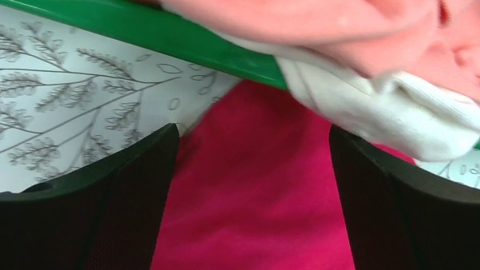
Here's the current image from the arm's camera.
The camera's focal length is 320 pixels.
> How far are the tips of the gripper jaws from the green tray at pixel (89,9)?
about 89 millimetres
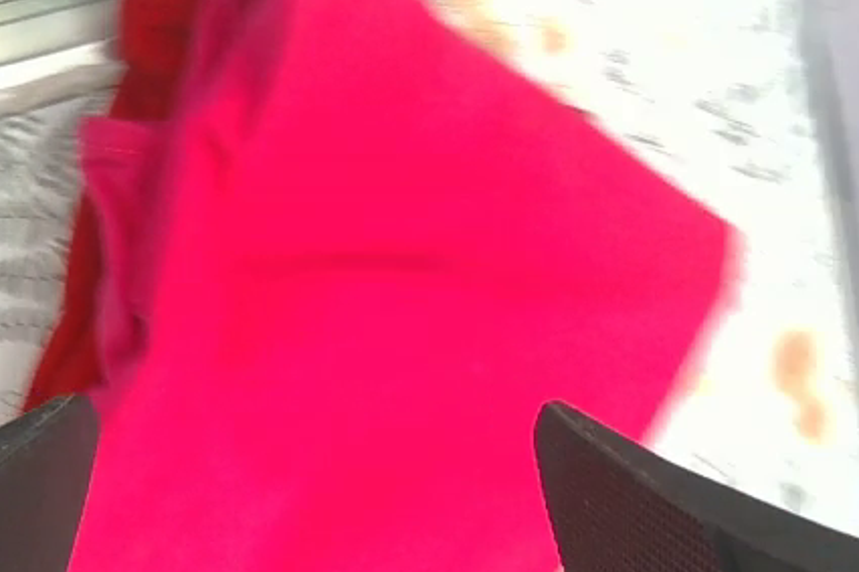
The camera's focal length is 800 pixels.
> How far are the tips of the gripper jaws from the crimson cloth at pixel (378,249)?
about 149 millimetres
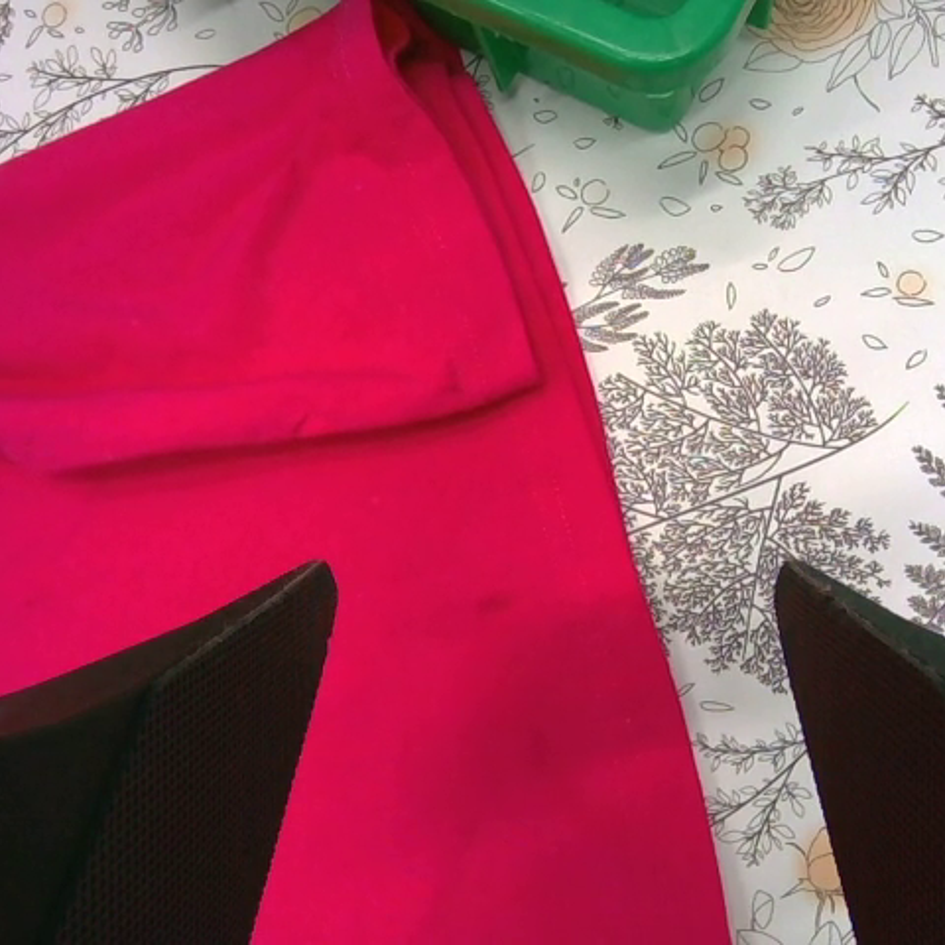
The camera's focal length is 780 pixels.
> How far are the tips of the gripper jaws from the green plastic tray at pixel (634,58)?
about 114 millimetres
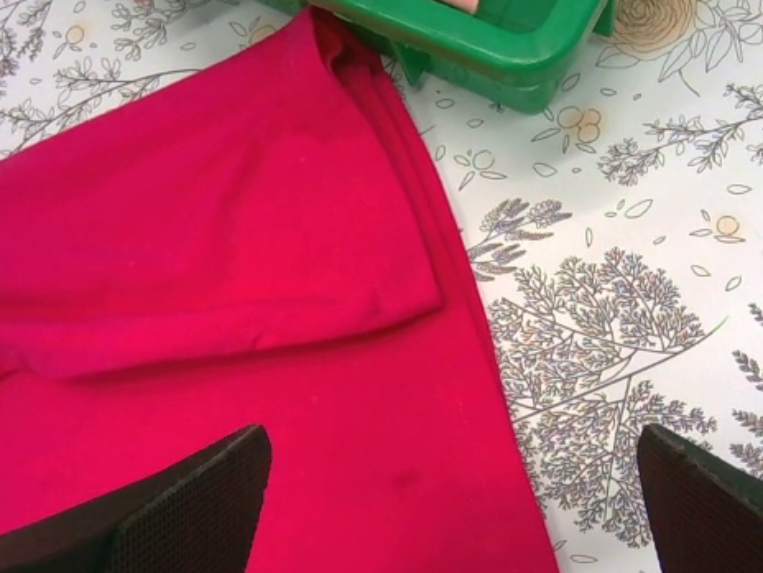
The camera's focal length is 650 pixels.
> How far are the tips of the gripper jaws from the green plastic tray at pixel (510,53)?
about 117 millimetres
